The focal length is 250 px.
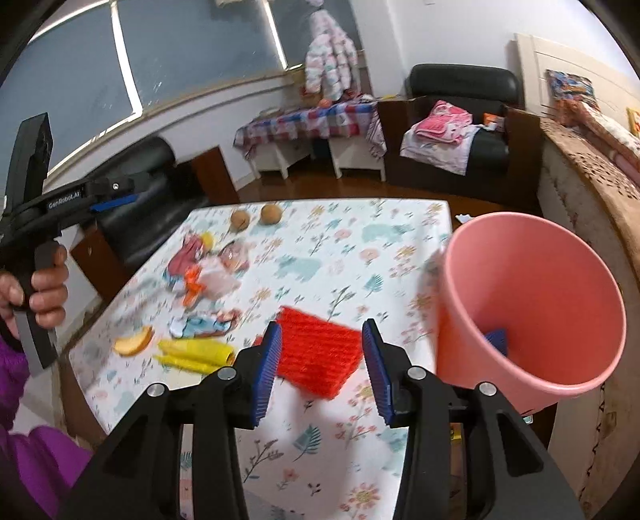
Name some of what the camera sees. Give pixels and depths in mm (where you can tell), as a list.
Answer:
- table [400, 224]: 311 mm
- pink bucket [532, 304]
- yellow wrapper [196, 354]: 201 mm
- purple sleeve [36, 460]
- checked cloth [304, 120]: 1447 mm
- black armchair [464, 84]: 1072 mm

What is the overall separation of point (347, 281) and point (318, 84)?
1675 mm

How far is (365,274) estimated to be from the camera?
0.857 ft

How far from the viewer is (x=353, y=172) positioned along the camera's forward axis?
5.636ft

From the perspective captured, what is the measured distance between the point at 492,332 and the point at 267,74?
101.22 inches

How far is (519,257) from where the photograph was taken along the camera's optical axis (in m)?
0.237

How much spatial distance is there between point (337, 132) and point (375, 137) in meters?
0.270

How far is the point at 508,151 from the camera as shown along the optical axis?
840mm

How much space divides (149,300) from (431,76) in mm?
1884

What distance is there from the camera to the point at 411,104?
105.9cm

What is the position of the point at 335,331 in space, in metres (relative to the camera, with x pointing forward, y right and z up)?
(0.193, 0.011, -0.054)

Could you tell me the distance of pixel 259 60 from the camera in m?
1.692

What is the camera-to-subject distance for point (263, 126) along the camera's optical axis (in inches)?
65.42

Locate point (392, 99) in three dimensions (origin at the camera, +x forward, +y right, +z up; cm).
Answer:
(114.8, 41.1, 94.9)

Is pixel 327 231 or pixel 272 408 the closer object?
pixel 272 408

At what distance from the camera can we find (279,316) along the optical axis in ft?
0.745

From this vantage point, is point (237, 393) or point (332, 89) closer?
point (237, 393)

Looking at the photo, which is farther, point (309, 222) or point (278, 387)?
point (309, 222)
